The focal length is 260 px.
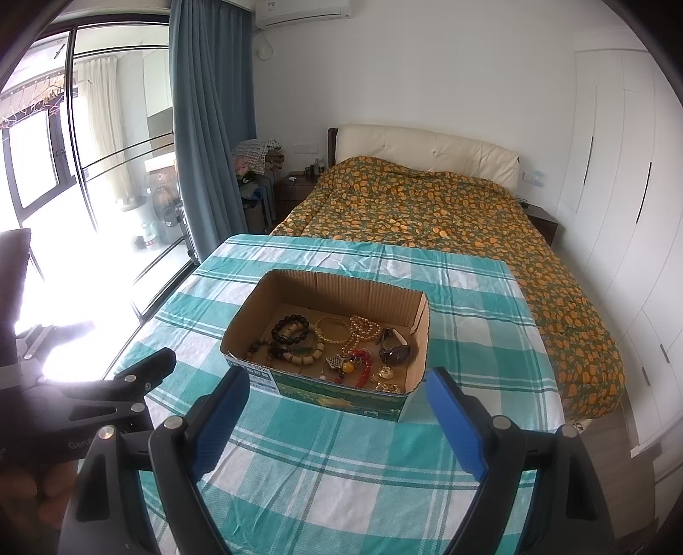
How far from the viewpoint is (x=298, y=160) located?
231.0 cm

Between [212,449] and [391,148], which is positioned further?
[391,148]

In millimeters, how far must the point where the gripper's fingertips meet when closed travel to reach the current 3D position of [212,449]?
73

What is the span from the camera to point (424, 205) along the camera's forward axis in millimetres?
1700

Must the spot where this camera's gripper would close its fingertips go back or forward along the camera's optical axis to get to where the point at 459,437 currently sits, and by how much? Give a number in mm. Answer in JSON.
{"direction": "back", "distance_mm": 44}

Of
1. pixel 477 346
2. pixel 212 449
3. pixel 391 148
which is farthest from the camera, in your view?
pixel 391 148

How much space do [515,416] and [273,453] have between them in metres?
0.376

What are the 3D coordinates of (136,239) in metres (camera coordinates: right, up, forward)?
(-2.308, 0.645, 2.333)

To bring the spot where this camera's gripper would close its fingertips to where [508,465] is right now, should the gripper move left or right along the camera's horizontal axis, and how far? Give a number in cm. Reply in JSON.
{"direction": "right", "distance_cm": 5.4}

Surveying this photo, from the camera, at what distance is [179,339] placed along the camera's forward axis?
0.464 metres

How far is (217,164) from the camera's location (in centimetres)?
156.0

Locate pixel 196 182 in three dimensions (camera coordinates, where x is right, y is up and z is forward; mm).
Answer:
(-948, 767, 1480)

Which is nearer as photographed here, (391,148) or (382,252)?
(382,252)

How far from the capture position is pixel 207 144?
4.628 feet

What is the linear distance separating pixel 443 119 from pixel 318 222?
4.983 ft

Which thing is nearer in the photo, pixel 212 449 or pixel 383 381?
pixel 212 449

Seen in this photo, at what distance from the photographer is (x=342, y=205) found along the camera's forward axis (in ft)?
5.611

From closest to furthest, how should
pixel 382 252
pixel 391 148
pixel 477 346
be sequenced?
pixel 477 346 < pixel 382 252 < pixel 391 148

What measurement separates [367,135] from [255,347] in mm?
2095

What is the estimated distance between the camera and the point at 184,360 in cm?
42.6

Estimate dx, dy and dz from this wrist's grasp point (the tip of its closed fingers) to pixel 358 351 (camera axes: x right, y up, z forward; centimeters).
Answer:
(3.5, -5.2, 28.0)

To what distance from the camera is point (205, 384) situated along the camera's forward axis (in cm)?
39.1

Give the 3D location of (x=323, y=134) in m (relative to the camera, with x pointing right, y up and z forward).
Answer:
(-0.120, 1.485, 2.097)

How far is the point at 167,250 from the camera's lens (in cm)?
173.2

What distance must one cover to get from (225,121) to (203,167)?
2.338 feet

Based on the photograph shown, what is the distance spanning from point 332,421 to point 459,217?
1631 millimetres

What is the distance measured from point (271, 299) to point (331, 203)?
139.8cm
